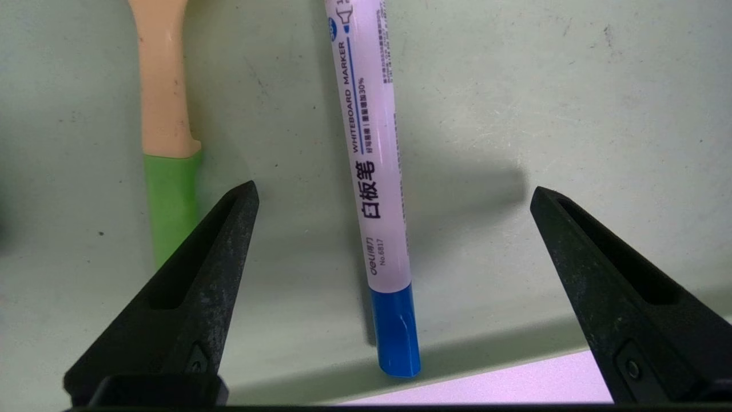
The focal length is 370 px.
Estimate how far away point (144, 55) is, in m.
0.100
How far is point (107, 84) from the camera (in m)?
0.114
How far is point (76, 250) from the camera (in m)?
0.132
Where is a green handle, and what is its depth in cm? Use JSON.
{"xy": [168, 172], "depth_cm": 11.0}
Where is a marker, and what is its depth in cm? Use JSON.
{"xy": [357, 16], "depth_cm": 9.7}
